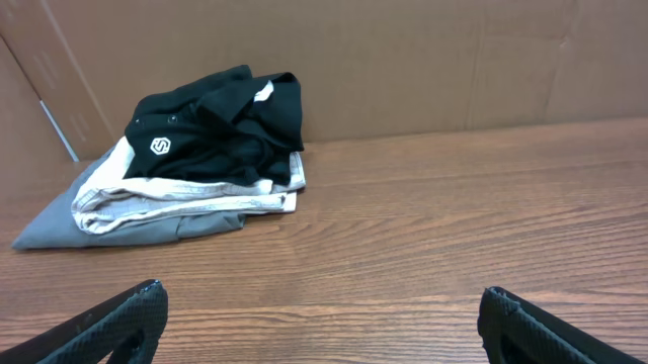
Estimate the distance from the camera to the surface at 570,337. Use mm. Number only.
65
Roughly how far is the surface at 428,133 from the surface at 252,127 in the actual scene (mm)? Number only.
349
Camera-to-surface at 41,259 range (mm)? Number only.
393
How far is the surface at 148,94 from me, looking through this camera (mm)? Number only.
582
